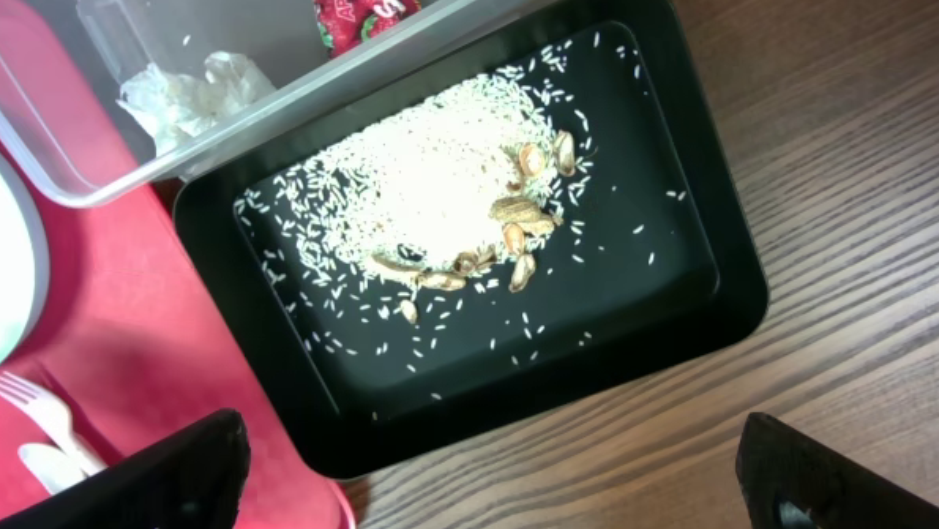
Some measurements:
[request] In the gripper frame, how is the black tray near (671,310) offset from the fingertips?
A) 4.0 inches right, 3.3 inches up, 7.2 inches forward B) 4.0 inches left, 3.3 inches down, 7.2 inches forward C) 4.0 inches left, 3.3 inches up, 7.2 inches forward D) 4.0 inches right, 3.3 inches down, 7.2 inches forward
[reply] D
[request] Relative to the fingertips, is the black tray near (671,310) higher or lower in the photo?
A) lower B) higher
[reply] B
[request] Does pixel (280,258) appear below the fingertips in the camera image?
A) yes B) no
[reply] B
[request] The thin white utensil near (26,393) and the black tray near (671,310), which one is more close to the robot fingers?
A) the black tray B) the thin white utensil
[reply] A
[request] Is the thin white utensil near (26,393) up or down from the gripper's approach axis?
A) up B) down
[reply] B
